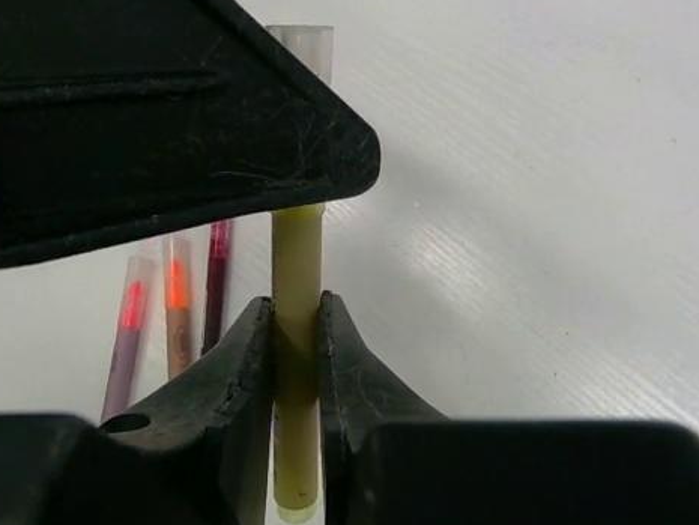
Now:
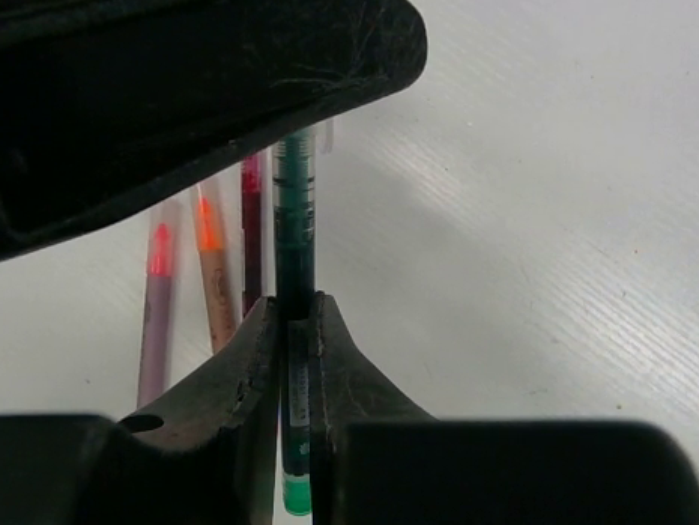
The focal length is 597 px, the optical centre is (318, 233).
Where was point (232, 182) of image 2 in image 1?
[201, 249]
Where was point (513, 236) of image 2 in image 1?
[455, 314]
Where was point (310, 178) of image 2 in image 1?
moved
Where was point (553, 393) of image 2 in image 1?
hidden
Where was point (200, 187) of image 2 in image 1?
[174, 249]
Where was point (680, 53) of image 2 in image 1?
[619, 150]
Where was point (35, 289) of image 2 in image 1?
[19, 333]
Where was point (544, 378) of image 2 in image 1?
hidden
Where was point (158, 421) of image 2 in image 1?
on the gripper
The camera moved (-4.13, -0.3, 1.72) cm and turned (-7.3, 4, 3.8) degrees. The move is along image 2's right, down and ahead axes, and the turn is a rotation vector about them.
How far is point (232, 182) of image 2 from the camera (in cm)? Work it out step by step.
Match in image 1: (201, 249)
Lens distortion: small
Corrected for the turn = (201, 249) rotated by (7.3, -4, -3.8) degrees = (155, 182)
Disparity in x = 155 - 232 = -77 px
Pixels from centre = 155 - 318 = -163 px
Depth = (focal length * move right - pixels from centre * move ahead) / disparity = (597 * (-4.13) - (-163) * 1.72) / (-77) = (-2465.61 - (-280.36)) / (-77) = -2185.25 / (-77) = 28.4 cm
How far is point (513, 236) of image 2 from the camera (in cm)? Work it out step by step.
Match in image 1: (455, 314)
Lens distortion: small
Corrected for the turn = (455, 314) rotated by (7.3, -4, -3.8) degrees = (413, 229)
Disparity in x = 413 - 513 = -100 px
Pixels from centre = 413 - 318 = 95 px
Depth = (focal length * move right - pixels from centre * move ahead) / disparity = (597 * (-4.13) - 95 * 1.72) / (-100) = (-2465.61 - 163.4) / (-100) = -2629.01 / (-100) = 26.3 cm
